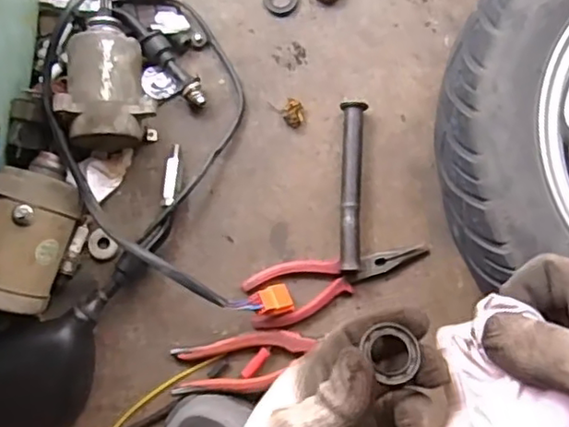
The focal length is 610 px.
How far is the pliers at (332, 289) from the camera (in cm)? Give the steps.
Edges: (253, 323), (428, 249)
Actual size across the line of sight ≈ 15.9 cm
Size in pixels = √((428 − 253)² + (323 − 249)²) = 190 px
Distance from the camera = focal length × actual size / size in pixels = 610 × 15.9 / 190 = 51.0 cm
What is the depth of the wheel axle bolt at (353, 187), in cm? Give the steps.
Edges: (354, 101), (353, 274)
Actual size across the line of sight ≈ 14.7 cm
Size in pixels = √((354 − 353)² + (274 − 101)²) = 173 px
Distance from the camera = focal length × actual size / size in pixels = 610 × 14.7 / 173 = 51.8 cm
